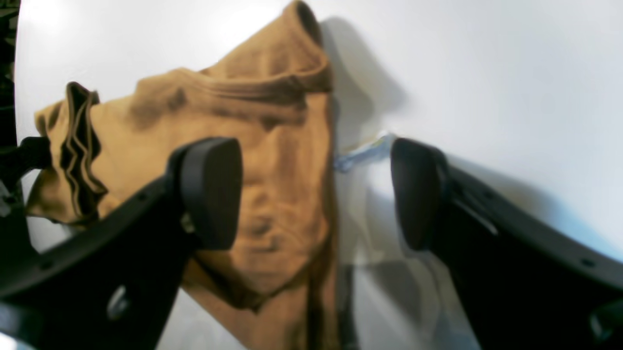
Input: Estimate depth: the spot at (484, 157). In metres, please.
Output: roughly 0.120 metres
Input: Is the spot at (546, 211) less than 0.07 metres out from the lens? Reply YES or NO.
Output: NO
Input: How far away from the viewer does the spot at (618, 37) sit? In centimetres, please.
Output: roughly 9.0 centimetres
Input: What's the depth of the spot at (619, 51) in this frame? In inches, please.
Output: roughly 3.6 inches
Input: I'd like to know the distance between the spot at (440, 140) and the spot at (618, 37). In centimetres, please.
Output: roughly 6.7 centimetres
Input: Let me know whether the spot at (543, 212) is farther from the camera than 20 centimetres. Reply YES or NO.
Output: NO
